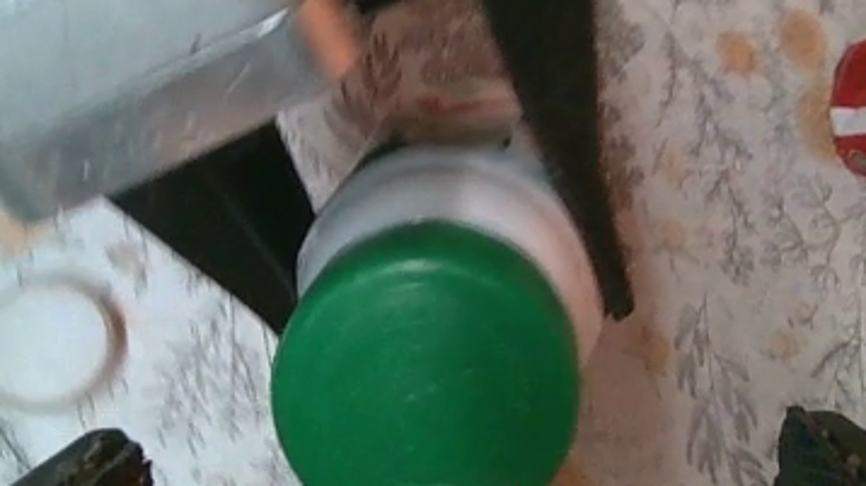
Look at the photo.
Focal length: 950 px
If the loose white cap near (x=52, y=342) and the green cap near (x=424, y=380) swapped places, on which side of the loose white cap near (x=52, y=342) would the green cap near (x=424, y=380) then be in the image, left or right?
A. right
B. left
=> B. left
If you set aside whichever of the loose white cap near (x=52, y=342) and the green cap near (x=424, y=380) is farther from the camera, is the green cap near (x=424, y=380) what remains?
A. no
B. yes
=> B. yes
Would cropping away the right half of this picture keep the loose white cap near (x=52, y=342) in view?
A. yes
B. no
=> A. yes
